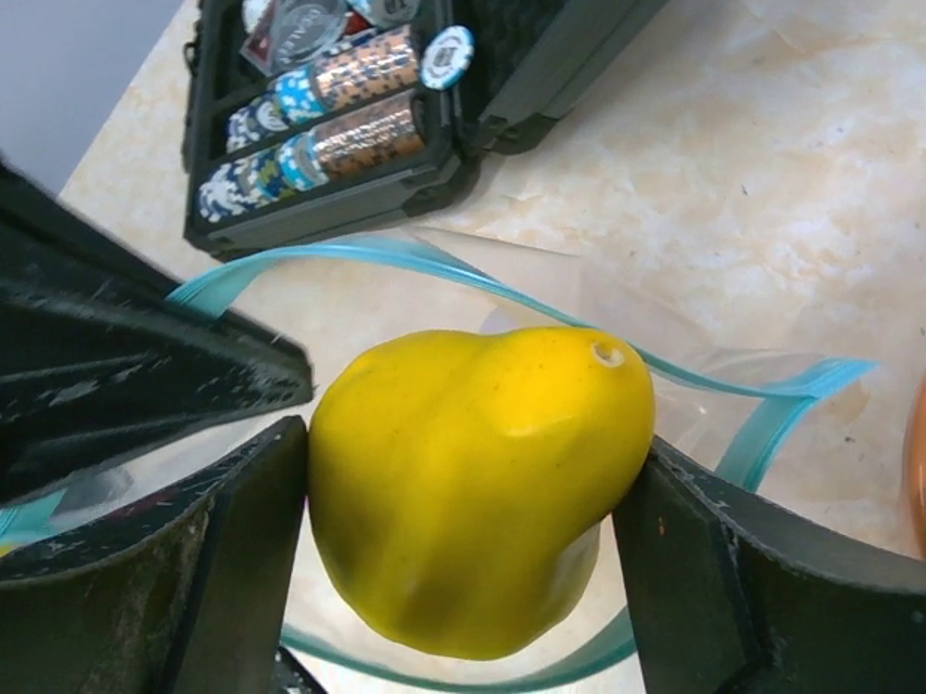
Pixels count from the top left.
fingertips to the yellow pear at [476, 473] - 4.1 cm
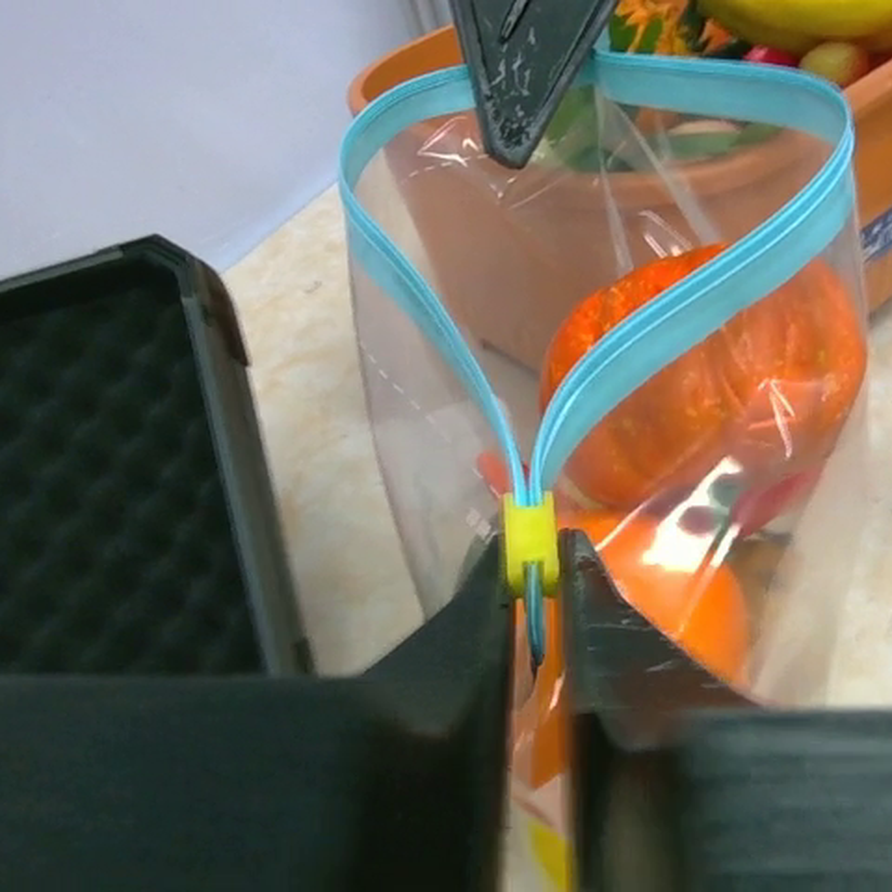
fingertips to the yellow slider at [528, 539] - 2.2 cm
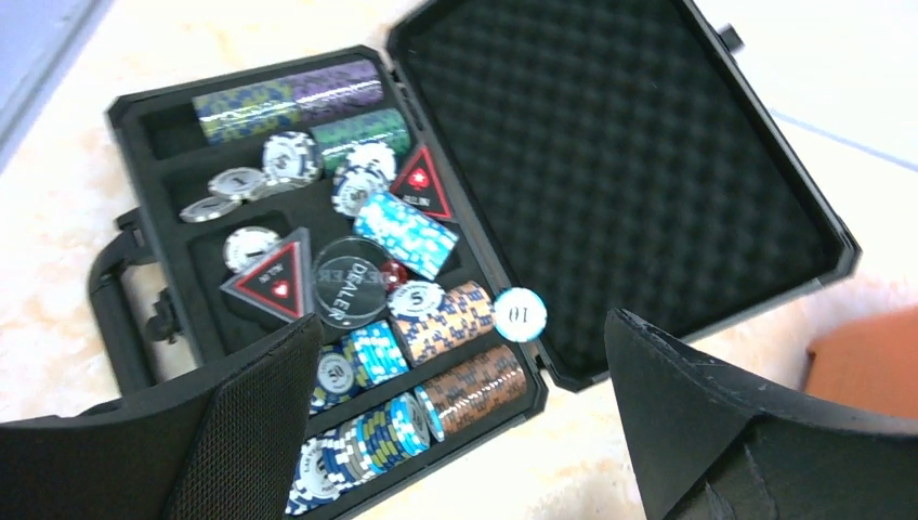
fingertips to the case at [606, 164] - 25.1 cm
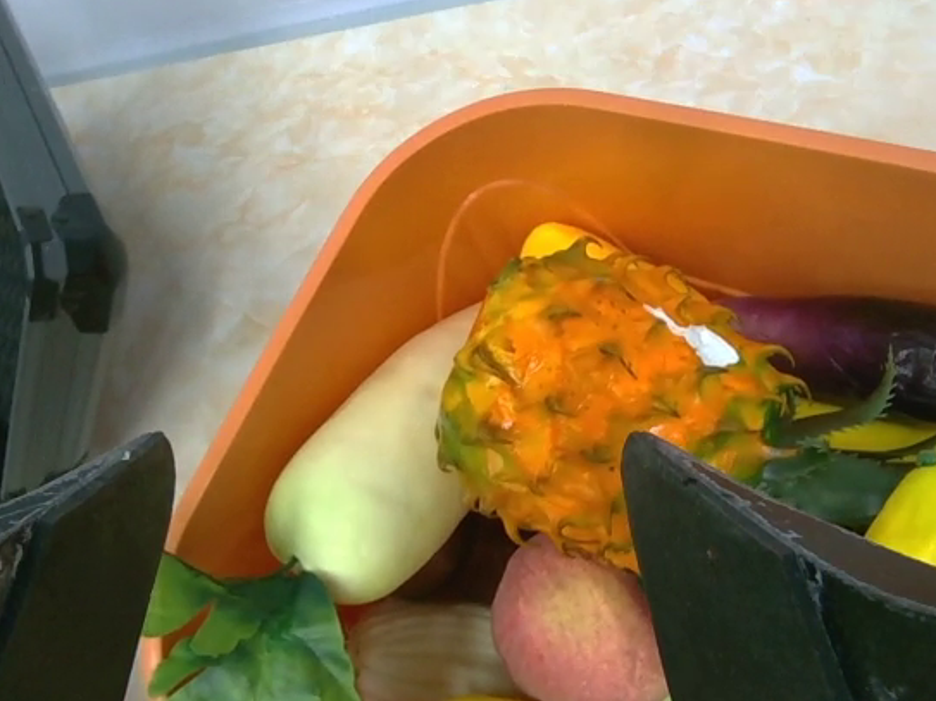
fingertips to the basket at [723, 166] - 18.5 cm
